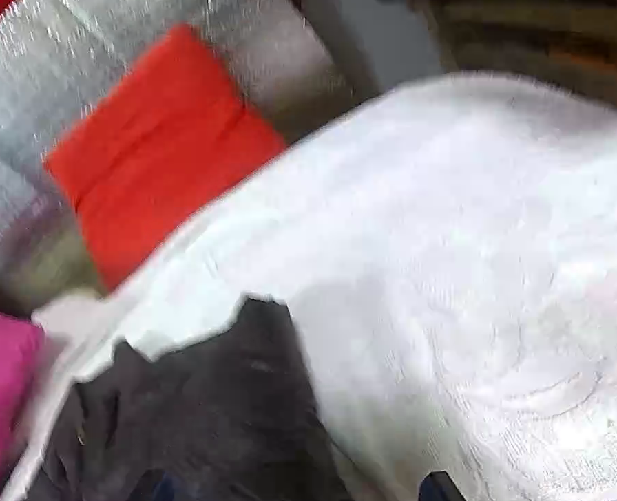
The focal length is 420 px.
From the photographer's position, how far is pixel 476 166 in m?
0.354

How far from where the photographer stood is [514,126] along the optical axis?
1.232ft

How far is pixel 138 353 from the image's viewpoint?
1.280ft

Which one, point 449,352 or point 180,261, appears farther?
point 180,261

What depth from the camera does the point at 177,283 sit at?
0.500 m

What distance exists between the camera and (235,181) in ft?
2.261

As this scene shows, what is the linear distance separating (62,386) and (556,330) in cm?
57.9

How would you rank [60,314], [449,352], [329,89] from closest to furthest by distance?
[449,352]
[60,314]
[329,89]

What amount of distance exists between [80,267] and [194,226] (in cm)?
57.9

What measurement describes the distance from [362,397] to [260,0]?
0.846 meters

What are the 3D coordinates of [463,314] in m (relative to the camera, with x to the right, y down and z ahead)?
(0.095, 0.035, 0.246)

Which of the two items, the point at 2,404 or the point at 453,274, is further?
the point at 2,404

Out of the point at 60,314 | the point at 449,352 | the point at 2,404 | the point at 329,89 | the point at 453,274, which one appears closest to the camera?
the point at 449,352

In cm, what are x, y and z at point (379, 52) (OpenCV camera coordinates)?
(16.3, -47.3, 91.1)

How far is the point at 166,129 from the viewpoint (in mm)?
736

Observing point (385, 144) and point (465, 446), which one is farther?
point (385, 144)

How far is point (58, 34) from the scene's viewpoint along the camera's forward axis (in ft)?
2.332

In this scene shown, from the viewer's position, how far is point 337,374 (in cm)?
26.3

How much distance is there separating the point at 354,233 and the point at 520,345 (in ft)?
0.627

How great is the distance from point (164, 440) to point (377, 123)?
0.456 metres

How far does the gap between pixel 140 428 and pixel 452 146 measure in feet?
1.258

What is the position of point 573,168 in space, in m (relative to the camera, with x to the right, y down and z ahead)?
(0.209, -0.079, 0.289)

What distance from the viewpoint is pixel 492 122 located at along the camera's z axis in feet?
1.312
